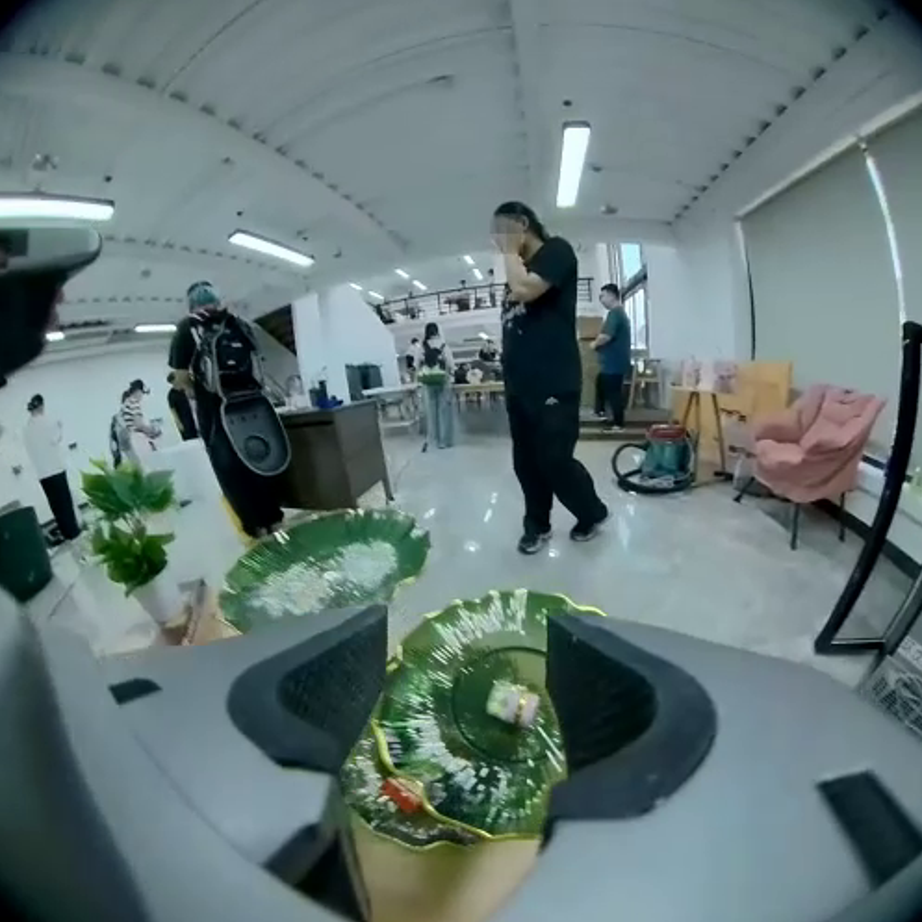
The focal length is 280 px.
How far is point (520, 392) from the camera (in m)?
1.131
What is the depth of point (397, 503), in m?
2.039
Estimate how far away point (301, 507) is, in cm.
171.2
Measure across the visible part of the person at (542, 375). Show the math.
Actual size: about 32.1 cm
Endpoints: (503, 379), (580, 372)
Size in the image = sqrt((580 - 503)^2 + (379 - 372)^2) = 77 px
